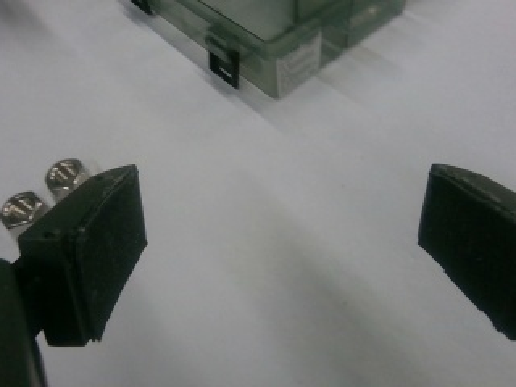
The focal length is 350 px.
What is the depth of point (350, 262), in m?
0.157
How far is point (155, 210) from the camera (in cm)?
18.3
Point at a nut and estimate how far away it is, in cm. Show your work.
Pixel: (66, 173)
Opposite edges: (50, 188), (80, 163)
Span in pixels = √((80 - 50)² + (188 - 163)²) = 39 px
Actual span ≈ 2.0 cm
Depth = focal length · actual span / span in pixels = 350 · 2.0 / 39 = 17.9 cm
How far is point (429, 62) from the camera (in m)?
0.220
